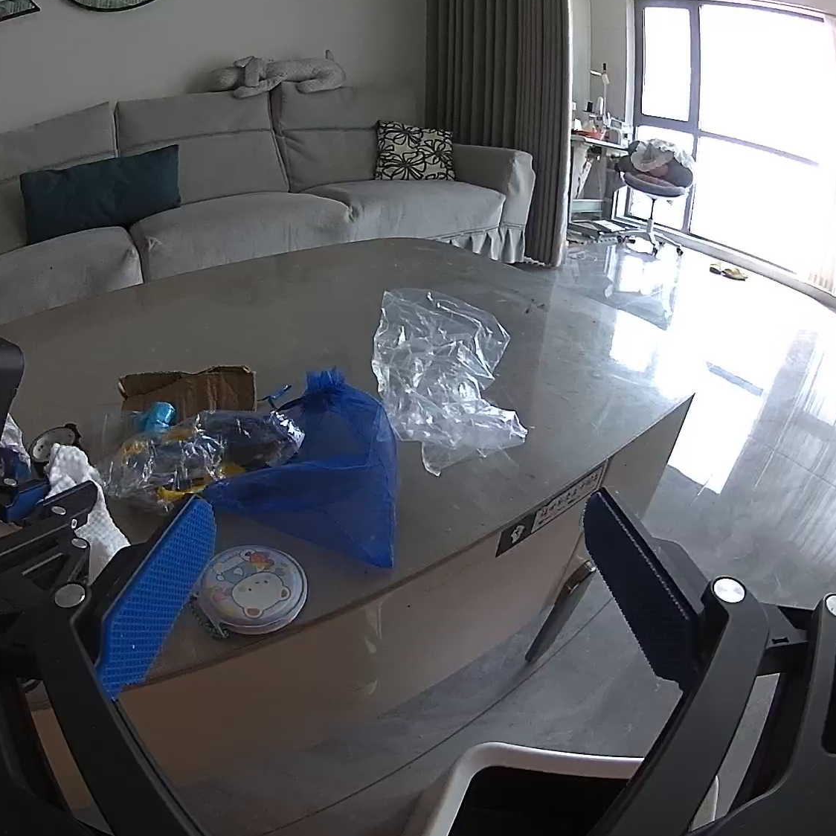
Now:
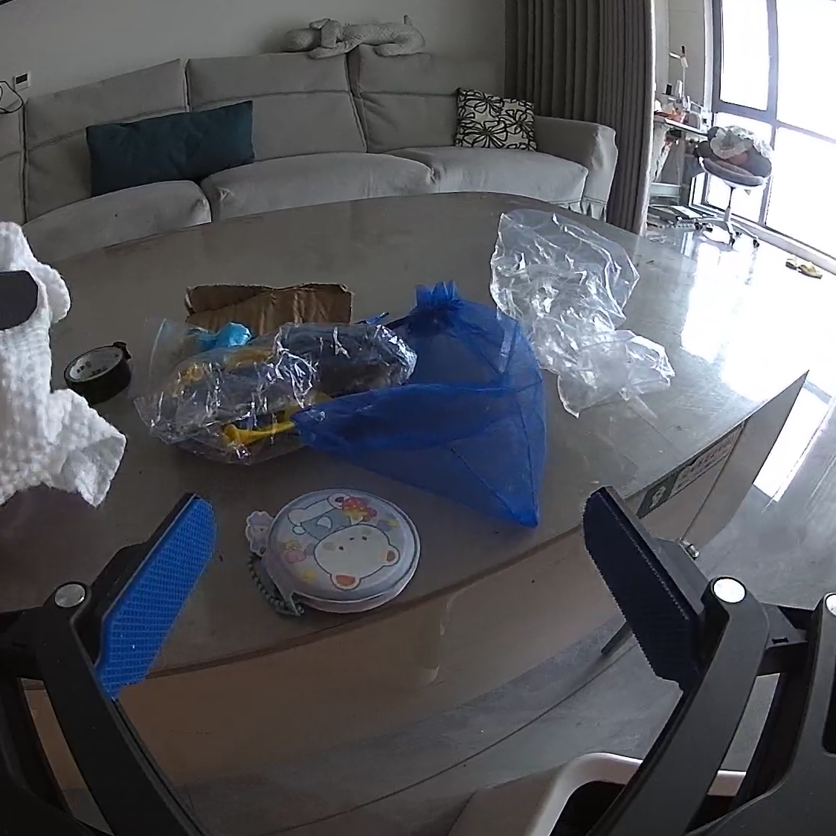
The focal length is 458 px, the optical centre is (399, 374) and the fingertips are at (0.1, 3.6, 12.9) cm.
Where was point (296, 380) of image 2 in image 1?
[208, 455]
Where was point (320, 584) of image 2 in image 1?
[237, 615]
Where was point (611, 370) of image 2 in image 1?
[469, 433]
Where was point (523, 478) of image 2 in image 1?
[382, 530]
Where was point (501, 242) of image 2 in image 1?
[385, 317]
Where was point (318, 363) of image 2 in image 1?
[226, 442]
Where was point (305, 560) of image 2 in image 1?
[226, 599]
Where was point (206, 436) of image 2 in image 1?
[143, 494]
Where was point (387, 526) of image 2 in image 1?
[282, 572]
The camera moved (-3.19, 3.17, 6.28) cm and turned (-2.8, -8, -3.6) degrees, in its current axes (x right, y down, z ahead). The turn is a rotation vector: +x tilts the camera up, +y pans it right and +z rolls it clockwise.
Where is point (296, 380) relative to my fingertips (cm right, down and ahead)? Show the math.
Match in image 1: (208, 455)
Lens distortion: too large to triangulate
Estimated depth ≈ 21.1 cm
Right of the camera = (x − centre x) × depth ÷ focal length = (296 − 399) × 21.1 ÷ 458 = -4.7 cm
Down from the camera = (y − centre y) × depth ÷ focal length = (380 − 374) × 21.1 ÷ 458 = 0.3 cm
From the fingertips = (right, down, depth) − fingertips = (-4.7, 0.3, 21.1) − (0.1, 3.6, 12.9) = (-4.8, -3.3, 8.2) cm
Is that point where the fingertips would close? no
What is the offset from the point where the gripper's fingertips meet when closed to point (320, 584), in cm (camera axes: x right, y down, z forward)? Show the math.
Match in image 1: (237, 615)
Lens distortion: too large to triangulate
Estimated depth ≈ 14.4 cm
Right of the camera ≈ -2.7 cm
Down from the camera ≈ 7.2 cm
From the fingertips = (right, down, depth) − fingertips = (-2.7, 7.2, 14.4) − (0.1, 3.6, 12.9) = (-2.8, 3.6, 1.5) cm
Is that point where the fingertips would close? no
